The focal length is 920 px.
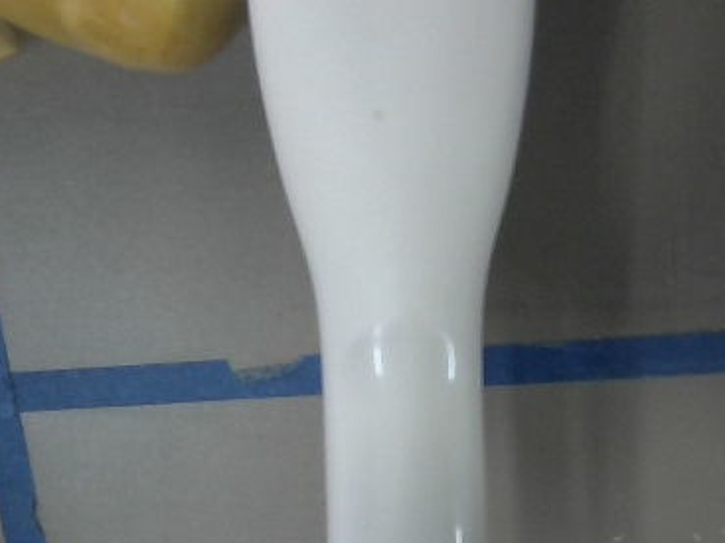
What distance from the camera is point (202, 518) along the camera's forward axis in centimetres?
21.5

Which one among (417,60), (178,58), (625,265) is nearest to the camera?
(417,60)

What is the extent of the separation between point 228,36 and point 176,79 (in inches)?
1.52

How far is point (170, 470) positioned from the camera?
8.30 inches

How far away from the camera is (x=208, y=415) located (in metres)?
0.207

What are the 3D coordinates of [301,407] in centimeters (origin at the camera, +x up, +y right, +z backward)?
(-3.1, -1.4, -20.7)

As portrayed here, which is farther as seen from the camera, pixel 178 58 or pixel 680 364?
pixel 680 364

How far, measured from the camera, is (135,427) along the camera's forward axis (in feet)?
0.681

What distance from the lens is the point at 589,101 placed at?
0.617 ft

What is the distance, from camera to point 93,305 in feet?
0.654

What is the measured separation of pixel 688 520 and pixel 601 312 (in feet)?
0.190

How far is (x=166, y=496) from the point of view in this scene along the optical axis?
0.213 meters

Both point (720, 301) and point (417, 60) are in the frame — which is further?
point (720, 301)

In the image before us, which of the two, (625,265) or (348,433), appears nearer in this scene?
(348,433)

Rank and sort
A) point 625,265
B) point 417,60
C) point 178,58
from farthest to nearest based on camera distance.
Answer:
point 625,265 > point 178,58 > point 417,60

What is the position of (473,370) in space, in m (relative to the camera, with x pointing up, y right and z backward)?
(-0.014, 0.016, -0.129)

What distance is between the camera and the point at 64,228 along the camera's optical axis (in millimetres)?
194

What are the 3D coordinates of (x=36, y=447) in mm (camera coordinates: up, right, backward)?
(-41, -76, -209)

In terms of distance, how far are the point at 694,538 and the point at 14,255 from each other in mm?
169

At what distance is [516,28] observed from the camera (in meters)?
0.126

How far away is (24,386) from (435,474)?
0.390 ft

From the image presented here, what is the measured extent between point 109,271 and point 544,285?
3.69 inches
